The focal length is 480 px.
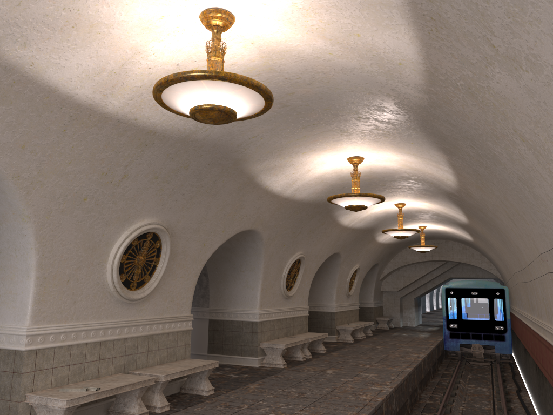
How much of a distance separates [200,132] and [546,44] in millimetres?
4560

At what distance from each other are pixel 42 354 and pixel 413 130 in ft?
17.2

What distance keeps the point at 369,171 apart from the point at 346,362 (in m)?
4.88

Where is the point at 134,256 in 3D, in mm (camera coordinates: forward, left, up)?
(7400, 2190, -755)

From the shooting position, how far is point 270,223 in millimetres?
9977

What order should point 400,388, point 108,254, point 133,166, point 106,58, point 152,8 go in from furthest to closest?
point 400,388
point 108,254
point 133,166
point 106,58
point 152,8

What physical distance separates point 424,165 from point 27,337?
20.7 feet

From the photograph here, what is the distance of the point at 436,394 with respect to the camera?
1293 cm

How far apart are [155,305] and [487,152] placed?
520cm

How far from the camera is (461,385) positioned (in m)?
14.3

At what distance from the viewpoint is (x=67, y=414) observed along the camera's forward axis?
5174 millimetres

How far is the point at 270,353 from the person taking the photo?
10.7m

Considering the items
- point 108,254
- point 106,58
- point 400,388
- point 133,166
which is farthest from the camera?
point 400,388

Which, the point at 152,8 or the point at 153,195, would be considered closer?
the point at 152,8

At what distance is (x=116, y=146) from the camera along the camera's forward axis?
552 cm

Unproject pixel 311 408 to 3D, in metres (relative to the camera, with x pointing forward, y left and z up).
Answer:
(6.92, -0.50, -2.91)

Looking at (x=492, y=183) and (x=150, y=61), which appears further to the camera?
(x=492, y=183)

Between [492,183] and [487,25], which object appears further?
[492,183]

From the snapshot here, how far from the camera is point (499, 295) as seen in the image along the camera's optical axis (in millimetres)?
16202

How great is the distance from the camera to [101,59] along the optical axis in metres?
4.40

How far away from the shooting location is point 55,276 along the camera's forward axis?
223 inches

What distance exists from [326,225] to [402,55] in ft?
28.4

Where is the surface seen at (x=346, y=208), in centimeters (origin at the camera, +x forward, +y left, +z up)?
(834, -123, -1)
